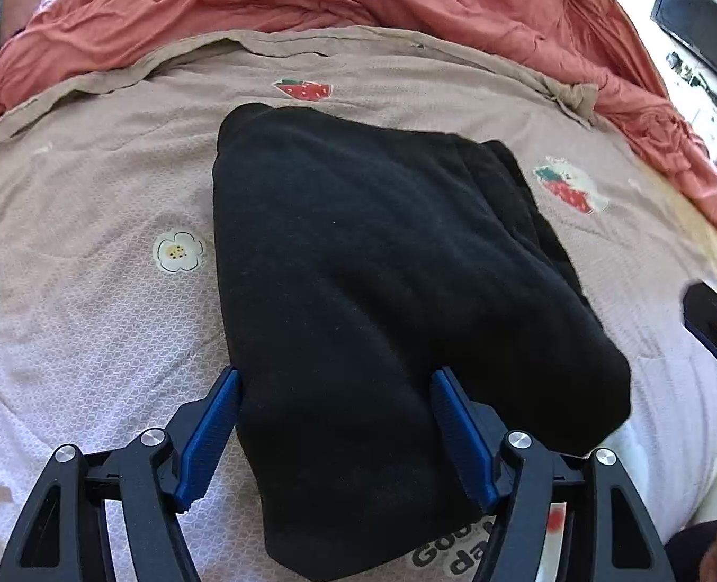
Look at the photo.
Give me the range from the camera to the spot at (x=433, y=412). From the lens, the spot at (x=433, y=412) is about 4.1 in away.
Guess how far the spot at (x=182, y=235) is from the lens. The spot at (x=182, y=235) appears at a camera distance of 7.2 in.
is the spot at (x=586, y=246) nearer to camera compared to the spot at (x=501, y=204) No.
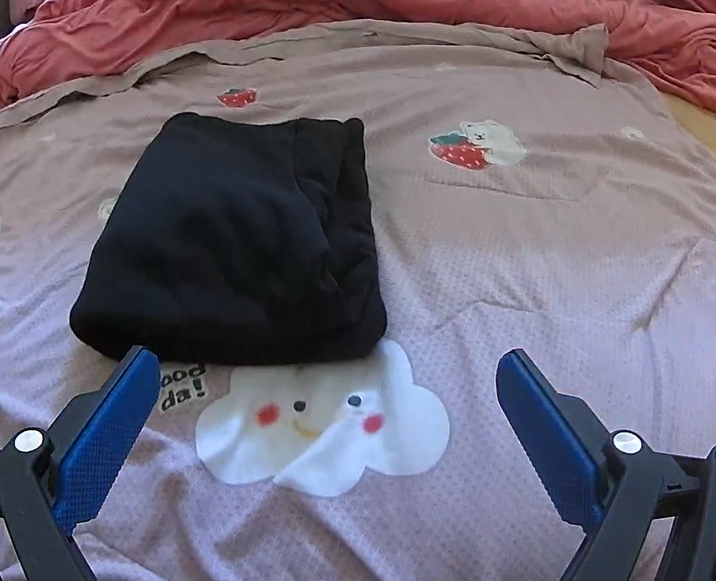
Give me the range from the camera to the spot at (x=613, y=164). From the lens, the spot at (x=613, y=164) is about 14.1 in away.
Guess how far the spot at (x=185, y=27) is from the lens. The spot at (x=185, y=27) appears at a camera distance of 22.0 in.
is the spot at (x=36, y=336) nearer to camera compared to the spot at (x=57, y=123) Yes.
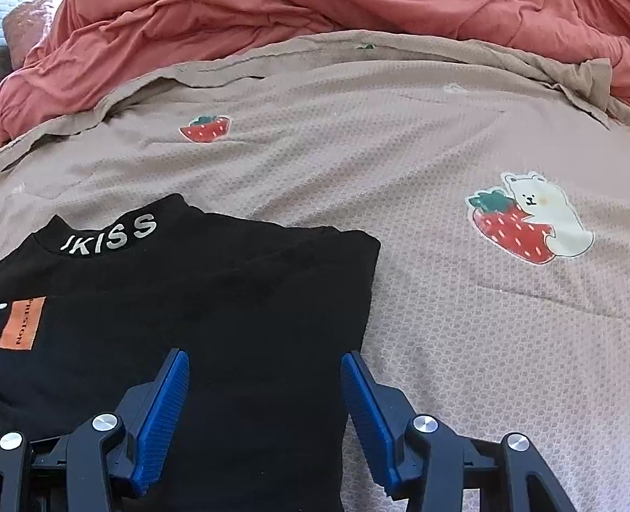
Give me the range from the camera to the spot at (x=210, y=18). From the lens, the spot at (x=210, y=18) is about 15.7 in away.
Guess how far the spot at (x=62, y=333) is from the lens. The spot at (x=62, y=333) appears at a camera distance of 6.8 in.
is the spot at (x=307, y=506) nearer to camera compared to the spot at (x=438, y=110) Yes.
